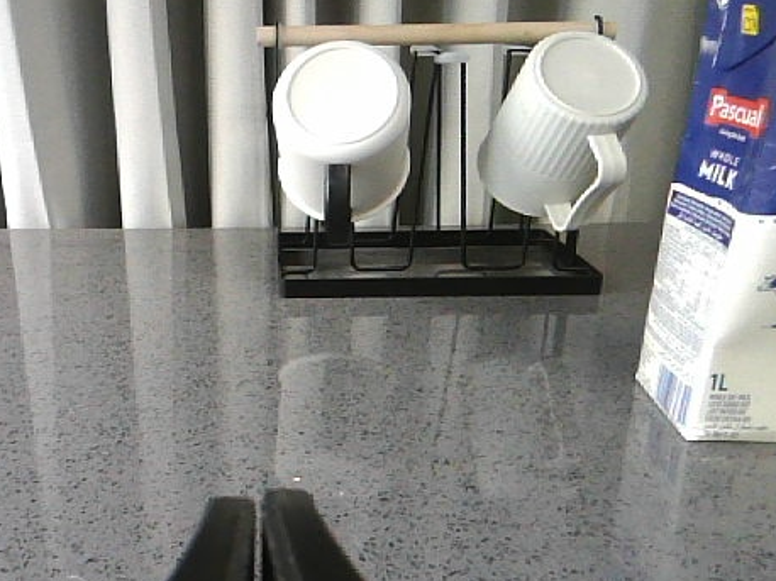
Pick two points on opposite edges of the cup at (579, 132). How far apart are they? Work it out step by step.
Real size ≈ 8.2 cm
Edge pixels: (507, 97), (624, 155)
Apparent size = √((624 − 507)² + (155 − 97)²) = 131 px
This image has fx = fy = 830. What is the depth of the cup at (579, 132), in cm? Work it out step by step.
Depth = focal length × real size ÷ apparent size = 830 × 8.2 ÷ 131 = 52.0 cm
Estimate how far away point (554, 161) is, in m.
0.526
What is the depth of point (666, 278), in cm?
40.8
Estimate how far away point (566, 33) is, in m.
0.521
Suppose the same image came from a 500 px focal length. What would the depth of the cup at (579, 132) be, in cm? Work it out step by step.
Depth = focal length × real size ÷ apparent size = 500 × 8.2 ÷ 131 = 31.3 cm
